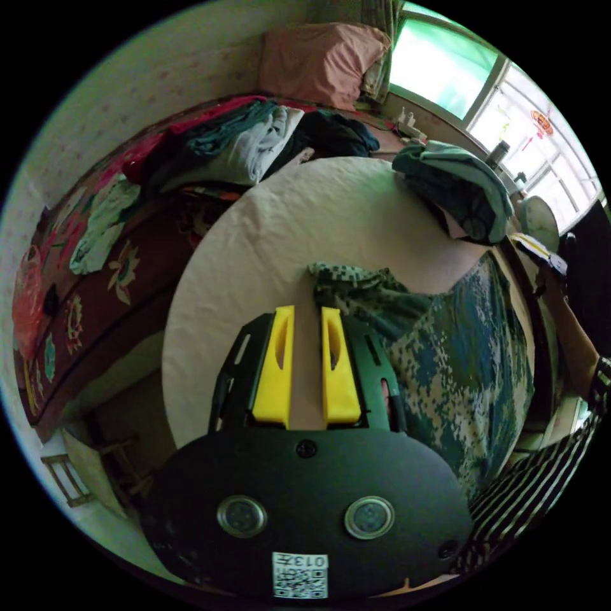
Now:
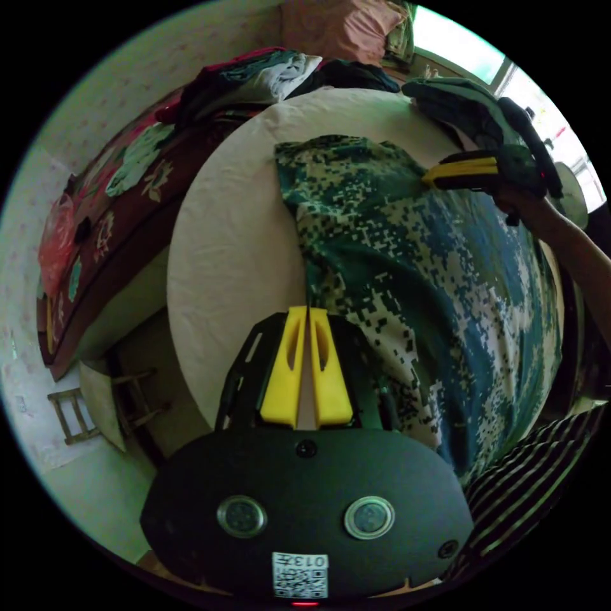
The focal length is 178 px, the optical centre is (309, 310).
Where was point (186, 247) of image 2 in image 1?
[187, 410]
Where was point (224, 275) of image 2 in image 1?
hidden
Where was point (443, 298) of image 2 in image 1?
[425, 422]
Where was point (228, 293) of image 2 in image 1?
hidden
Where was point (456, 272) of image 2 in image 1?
[437, 395]
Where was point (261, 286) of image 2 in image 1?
hidden
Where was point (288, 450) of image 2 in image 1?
on the gripper
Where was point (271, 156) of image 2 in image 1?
[258, 293]
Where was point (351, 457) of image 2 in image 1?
on the gripper
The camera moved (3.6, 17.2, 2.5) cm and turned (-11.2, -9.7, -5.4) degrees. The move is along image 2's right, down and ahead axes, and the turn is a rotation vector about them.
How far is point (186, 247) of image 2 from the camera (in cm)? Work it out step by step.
Same point in image 1: (187, 410)
Lens distortion: too large to triangulate
Estimated depth ≈ 21.1 cm
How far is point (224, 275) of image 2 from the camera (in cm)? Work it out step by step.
Same point in image 1: hidden, so can't triangulate
Estimated depth ≈ 20.4 cm
